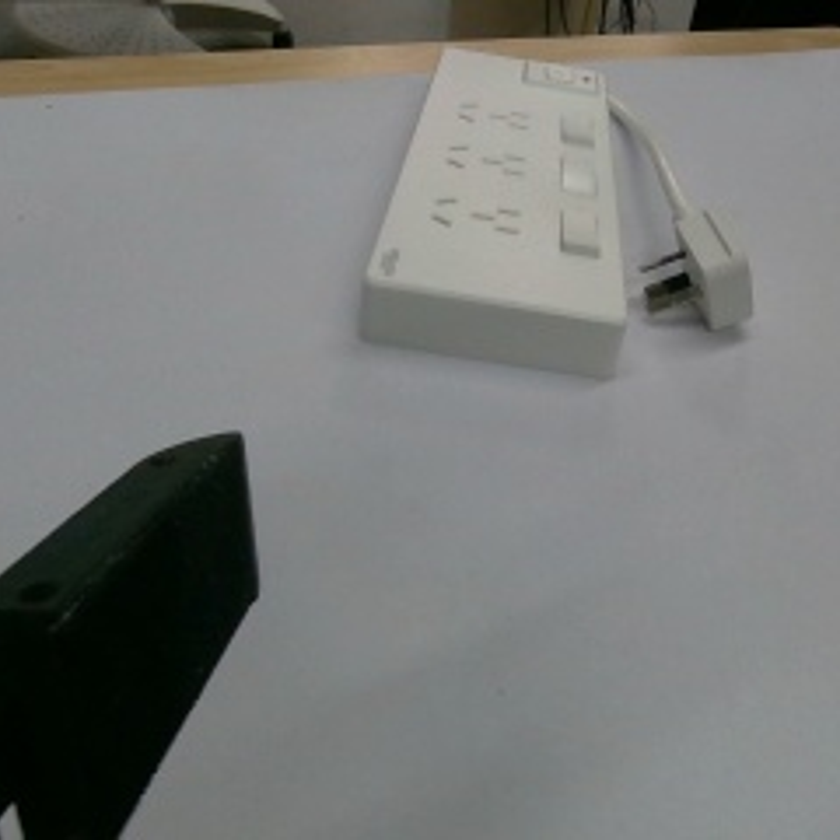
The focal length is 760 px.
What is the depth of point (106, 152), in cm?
31.6
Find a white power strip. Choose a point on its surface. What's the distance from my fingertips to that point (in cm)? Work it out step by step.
Where the fingertips would meet: at (562, 470), depth: about 11.4 cm
White power strip: at (495, 285), depth: about 24.5 cm
Forward = object depth - fingertip depth = 24.5 - 11.4 = 13.1 cm
Right of the fingertips: about -1.0 cm
Down from the fingertips: about -5.1 cm
Total distance = sqrt(forward^2 + right^2 + down^2) = sqrt(13.1^2 + (-1.0)^2 + (-5.1)^2) = 14.1 cm
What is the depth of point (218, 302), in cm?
25.8
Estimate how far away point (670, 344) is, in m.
0.278
